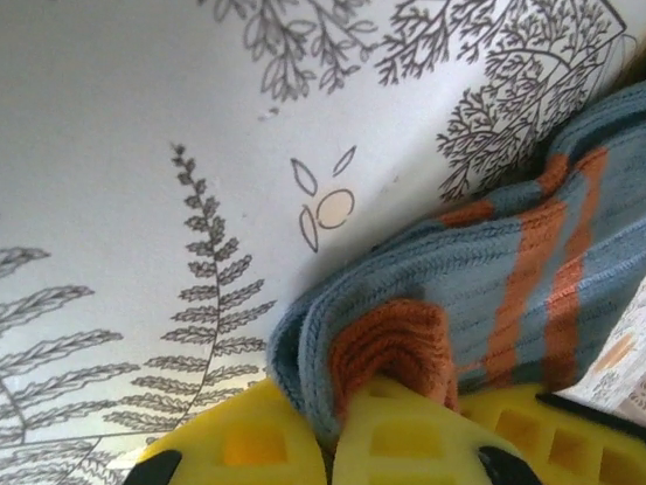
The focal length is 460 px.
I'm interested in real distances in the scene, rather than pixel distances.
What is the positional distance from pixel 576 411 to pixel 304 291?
88mm

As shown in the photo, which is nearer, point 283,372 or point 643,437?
point 283,372

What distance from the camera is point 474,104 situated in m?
0.07

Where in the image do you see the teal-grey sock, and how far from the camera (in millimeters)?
(505, 264), 91 millimeters

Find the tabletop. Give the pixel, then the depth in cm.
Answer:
(119, 124), 4.6 cm

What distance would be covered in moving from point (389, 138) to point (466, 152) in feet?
0.07

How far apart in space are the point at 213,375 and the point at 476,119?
2.52 inches

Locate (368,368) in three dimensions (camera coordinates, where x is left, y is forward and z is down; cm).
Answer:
(-0.8, 8.3, 2.3)

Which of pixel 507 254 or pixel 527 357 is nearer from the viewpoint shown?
pixel 507 254

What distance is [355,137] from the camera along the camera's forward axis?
6.5 centimetres

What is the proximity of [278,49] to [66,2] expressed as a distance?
0.84 inches

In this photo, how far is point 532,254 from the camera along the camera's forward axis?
3.63 inches

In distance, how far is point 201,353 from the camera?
75 millimetres

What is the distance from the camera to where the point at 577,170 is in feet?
0.30

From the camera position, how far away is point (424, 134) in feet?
0.24

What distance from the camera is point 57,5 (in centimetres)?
3.8

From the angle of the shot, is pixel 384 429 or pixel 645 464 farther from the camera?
pixel 645 464

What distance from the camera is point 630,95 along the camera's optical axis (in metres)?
0.09

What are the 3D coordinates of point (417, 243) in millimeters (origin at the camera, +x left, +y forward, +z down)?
(-17, 82, 0)
